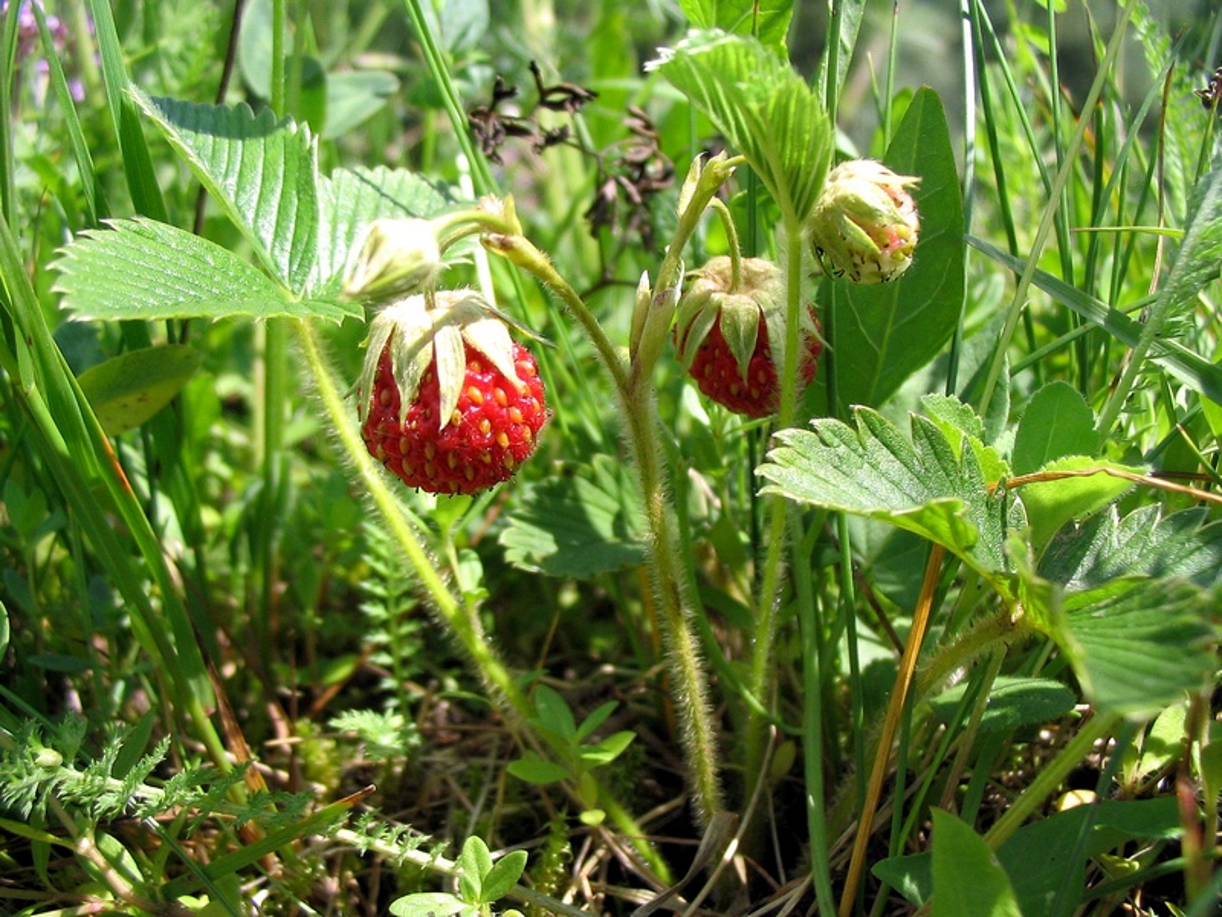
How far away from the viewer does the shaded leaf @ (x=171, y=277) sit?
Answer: 12.8 cm
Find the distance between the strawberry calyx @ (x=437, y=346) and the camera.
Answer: 12.6 cm
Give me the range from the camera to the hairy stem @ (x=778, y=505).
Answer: 13.1 cm
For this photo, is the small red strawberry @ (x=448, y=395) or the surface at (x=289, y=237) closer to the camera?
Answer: The small red strawberry @ (x=448, y=395)
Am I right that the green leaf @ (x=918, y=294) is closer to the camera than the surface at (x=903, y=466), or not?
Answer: No
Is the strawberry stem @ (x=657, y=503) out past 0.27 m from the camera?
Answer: No
